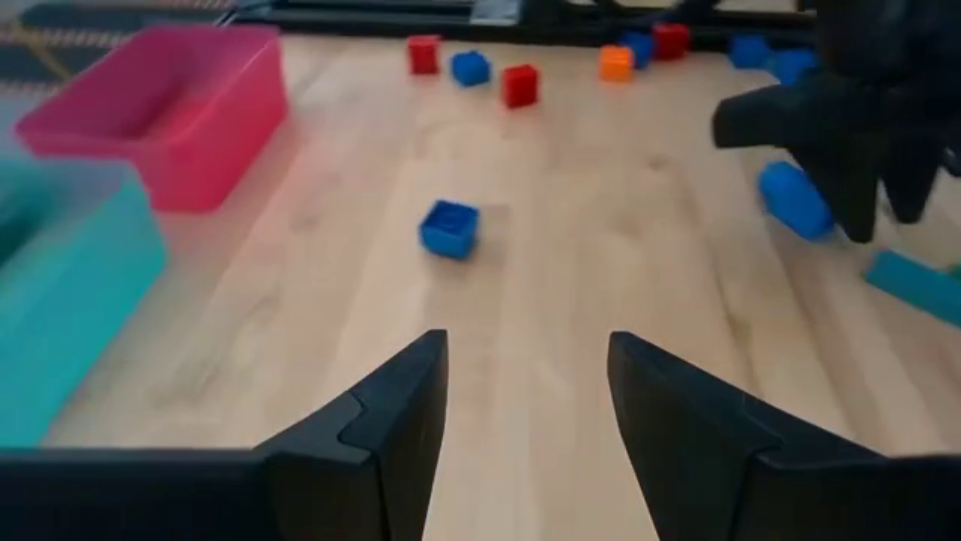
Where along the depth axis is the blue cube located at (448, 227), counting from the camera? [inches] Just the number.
12.9
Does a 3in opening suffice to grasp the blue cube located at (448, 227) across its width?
yep
